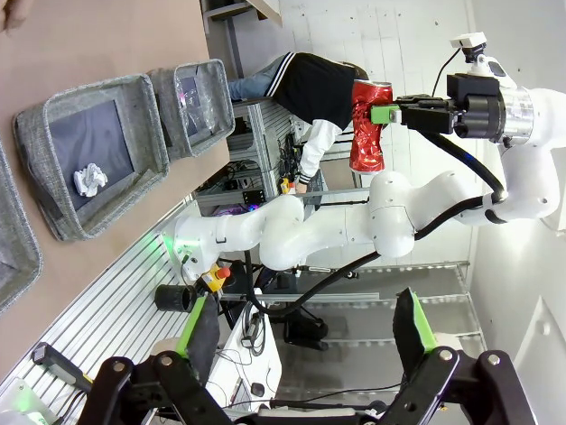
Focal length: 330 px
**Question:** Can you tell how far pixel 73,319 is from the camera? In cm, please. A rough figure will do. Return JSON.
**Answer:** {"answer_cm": 60}

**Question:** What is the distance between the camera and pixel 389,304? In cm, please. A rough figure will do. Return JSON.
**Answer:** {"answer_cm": 371}

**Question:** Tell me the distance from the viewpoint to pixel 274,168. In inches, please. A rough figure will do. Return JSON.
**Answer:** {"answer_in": 84}

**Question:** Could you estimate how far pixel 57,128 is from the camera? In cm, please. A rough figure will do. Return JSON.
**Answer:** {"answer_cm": 44}

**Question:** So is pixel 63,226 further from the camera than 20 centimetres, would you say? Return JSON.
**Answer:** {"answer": true}

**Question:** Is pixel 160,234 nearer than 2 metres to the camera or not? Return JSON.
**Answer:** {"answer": true}

